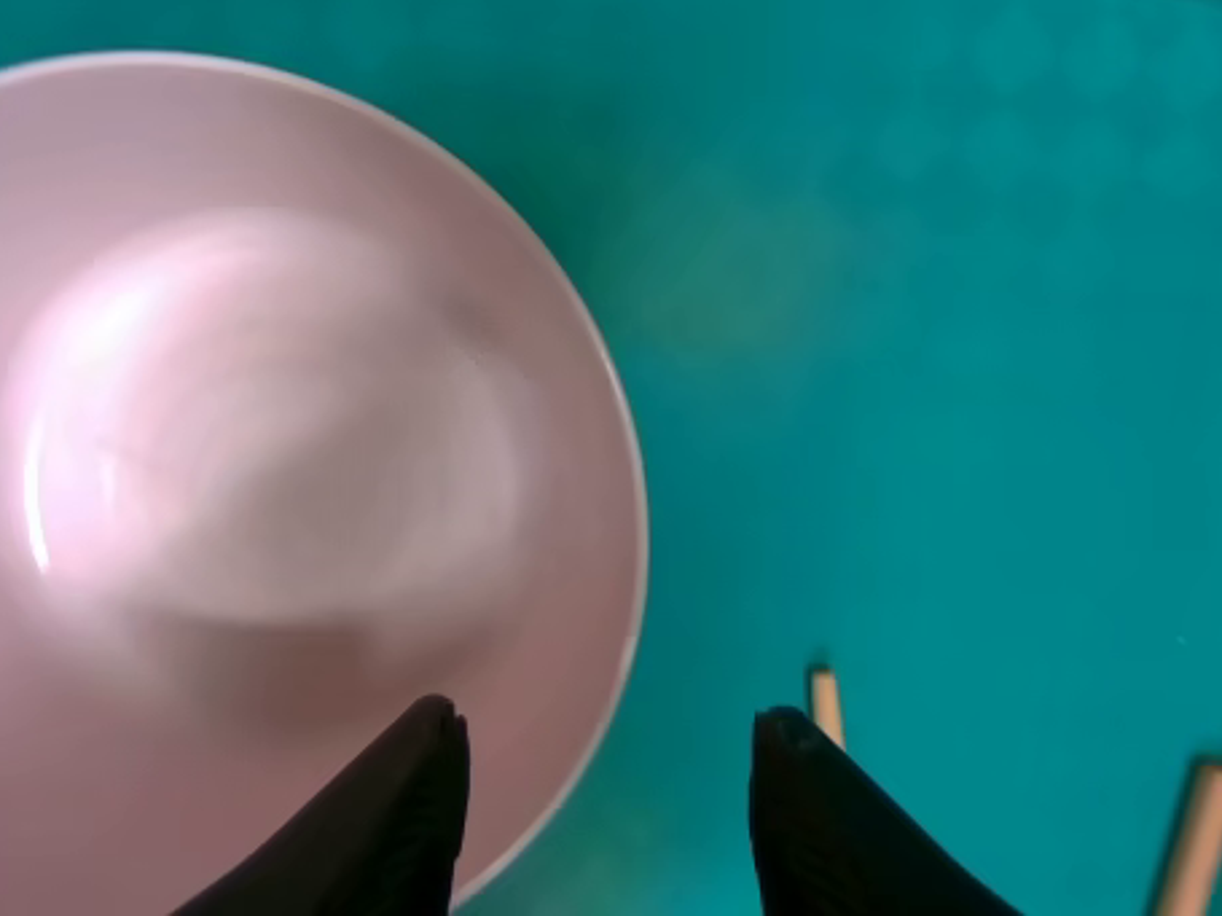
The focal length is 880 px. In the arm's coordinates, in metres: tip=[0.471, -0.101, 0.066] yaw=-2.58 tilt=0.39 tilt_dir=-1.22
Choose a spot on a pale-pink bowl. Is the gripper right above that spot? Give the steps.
Pale-pink bowl: at (181, 460)
Spot straight below the gripper: (589, 669)
Offset right in the image ~ -0.067 m
Offset up in the image ~ 0.025 m
Image right, in the arm's axes = (cos(yaw), sin(yaw)) = (cos(-2.58), sin(-2.58)) = (-0.846, -0.533)
Image up, in the arm's axes = (-sin(yaw), cos(yaw)) = (0.533, -0.846)
Move = offset right * image right + offset up * image up = -0.067 * (-0.846, -0.533) + 0.025 * (0.533, -0.846) = (0.070, 0.015) m
Goal = tip + move = (0.471, -0.101) + (0.070, 0.015) = (0.541, -0.086) m
Length of the move = sqrt(0.070**2 + 0.015**2) = 0.072 m
Lined up (within 0.02 m)? 0.072 >= 0.02, so no
